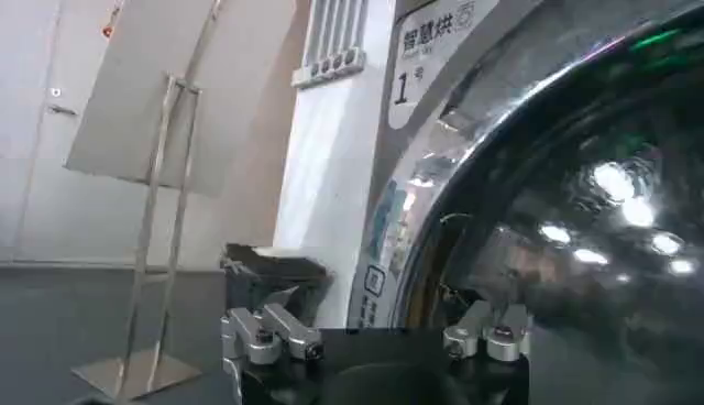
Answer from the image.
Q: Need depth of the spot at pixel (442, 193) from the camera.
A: Approximately 0.281 m.
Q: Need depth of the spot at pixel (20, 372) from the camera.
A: Approximately 1.188 m.
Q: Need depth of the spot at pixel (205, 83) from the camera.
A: Approximately 1.323 m.
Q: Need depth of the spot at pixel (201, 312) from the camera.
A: Approximately 2.146 m.
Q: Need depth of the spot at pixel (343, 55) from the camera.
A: Approximately 1.740 m.
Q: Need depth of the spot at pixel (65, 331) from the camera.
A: Approximately 1.553 m.
